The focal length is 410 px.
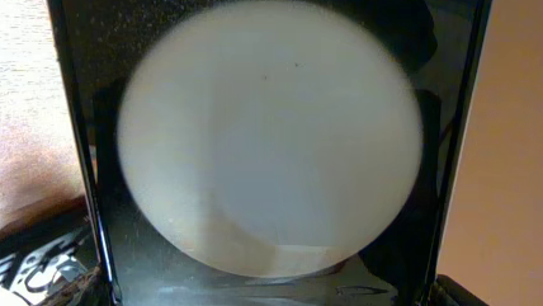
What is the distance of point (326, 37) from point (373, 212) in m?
0.036

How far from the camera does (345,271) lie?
0.295 feet

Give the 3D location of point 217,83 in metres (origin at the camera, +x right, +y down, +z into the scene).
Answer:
(-0.009, -0.012, 0.072)

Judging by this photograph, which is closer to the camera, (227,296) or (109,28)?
(109,28)

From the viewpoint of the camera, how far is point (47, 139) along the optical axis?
347mm

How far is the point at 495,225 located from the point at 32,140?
0.783 m

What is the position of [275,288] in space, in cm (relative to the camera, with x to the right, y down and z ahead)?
(0.1, 3.0, 9.2)

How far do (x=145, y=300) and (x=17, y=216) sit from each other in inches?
14.64

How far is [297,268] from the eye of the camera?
89mm

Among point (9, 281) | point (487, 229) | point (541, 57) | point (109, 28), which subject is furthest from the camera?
point (487, 229)

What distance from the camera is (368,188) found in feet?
0.264

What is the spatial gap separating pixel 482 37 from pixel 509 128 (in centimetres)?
78.2

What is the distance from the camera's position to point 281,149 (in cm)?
7.7

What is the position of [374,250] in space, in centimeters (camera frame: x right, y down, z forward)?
(2.2, 2.1, 8.8)

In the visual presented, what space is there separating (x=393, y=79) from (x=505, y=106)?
78.2 centimetres

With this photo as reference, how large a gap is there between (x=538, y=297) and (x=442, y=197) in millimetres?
892

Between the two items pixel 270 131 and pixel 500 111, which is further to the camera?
pixel 500 111

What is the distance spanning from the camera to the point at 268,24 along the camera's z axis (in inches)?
2.70

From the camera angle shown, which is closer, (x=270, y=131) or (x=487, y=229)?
(x=270, y=131)

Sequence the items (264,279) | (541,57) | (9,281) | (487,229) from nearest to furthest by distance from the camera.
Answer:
(264,279) → (9,281) → (541,57) → (487,229)

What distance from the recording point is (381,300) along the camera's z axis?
94 millimetres

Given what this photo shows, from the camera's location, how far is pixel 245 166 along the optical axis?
0.078 metres

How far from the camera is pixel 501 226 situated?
0.780 metres
